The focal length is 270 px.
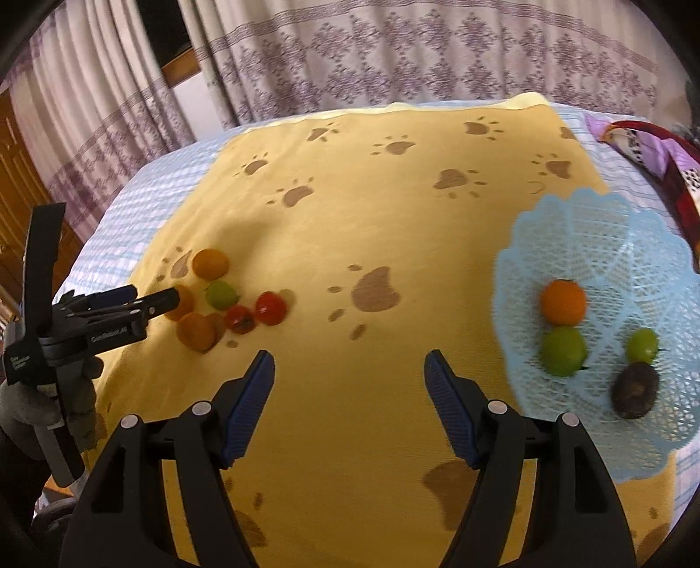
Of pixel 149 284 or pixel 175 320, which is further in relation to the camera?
pixel 149 284

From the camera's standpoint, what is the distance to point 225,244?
30.1cm

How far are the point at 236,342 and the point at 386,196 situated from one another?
214mm

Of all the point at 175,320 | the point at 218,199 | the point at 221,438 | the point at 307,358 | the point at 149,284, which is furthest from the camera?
the point at 218,199

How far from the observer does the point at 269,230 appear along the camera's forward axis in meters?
0.295

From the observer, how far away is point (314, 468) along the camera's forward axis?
14.4cm

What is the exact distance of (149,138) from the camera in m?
0.771

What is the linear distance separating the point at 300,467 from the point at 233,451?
105mm

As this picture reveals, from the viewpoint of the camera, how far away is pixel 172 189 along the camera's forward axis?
19.09 inches

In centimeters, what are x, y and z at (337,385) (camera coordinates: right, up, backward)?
(-0.6, -6.8, -17.8)

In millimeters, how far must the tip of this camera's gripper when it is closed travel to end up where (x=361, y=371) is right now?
56

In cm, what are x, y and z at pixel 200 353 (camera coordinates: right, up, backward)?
(-13.8, -6.3, -22.2)

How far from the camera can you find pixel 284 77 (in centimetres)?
66.8

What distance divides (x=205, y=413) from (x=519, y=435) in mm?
95

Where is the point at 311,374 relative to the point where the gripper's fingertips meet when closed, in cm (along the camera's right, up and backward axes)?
(-2.7, -2.8, -5.9)

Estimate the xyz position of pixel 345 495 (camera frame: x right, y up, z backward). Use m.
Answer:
(-0.001, -0.127, -0.128)

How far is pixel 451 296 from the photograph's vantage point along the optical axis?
19.2 centimetres

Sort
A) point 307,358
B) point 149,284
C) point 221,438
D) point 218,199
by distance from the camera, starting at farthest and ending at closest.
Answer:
point 218,199, point 149,284, point 307,358, point 221,438

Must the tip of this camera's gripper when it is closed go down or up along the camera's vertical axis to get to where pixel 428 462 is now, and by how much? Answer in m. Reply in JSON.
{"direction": "down", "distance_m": 0.069}

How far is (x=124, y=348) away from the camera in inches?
9.32

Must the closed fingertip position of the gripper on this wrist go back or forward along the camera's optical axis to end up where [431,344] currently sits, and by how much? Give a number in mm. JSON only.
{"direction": "forward", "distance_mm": 47}

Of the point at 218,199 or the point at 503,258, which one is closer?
the point at 503,258

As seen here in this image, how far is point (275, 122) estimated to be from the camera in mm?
491

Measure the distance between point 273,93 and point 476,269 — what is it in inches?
31.66

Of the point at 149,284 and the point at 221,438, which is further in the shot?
the point at 149,284

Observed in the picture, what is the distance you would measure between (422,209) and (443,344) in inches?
5.59

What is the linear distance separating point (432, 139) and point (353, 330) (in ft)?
1.001
